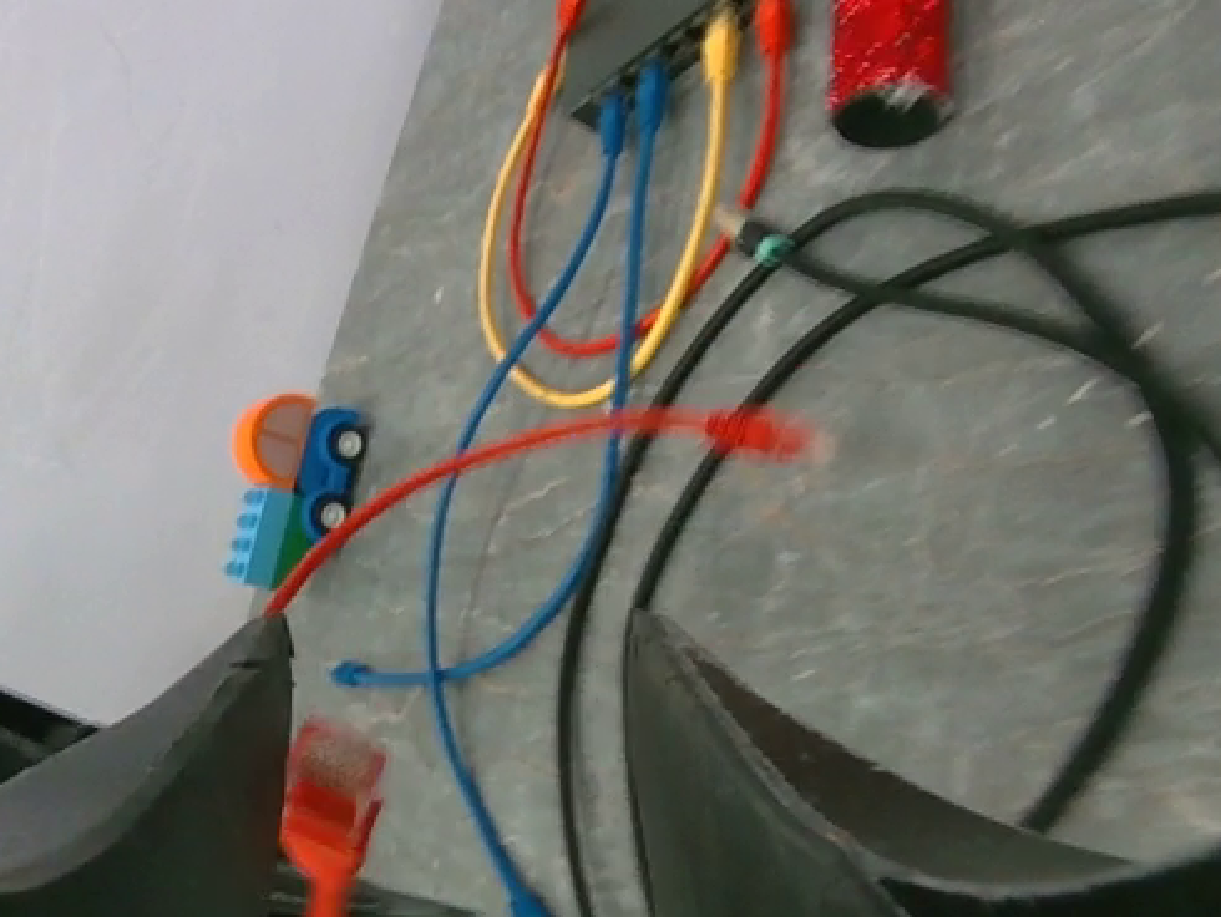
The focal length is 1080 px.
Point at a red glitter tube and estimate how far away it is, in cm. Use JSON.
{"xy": [890, 41], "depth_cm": 36.2}
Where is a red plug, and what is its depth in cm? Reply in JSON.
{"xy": [325, 821], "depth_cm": 16.0}
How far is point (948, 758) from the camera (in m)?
0.316
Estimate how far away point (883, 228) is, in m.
0.386
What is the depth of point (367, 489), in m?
0.695
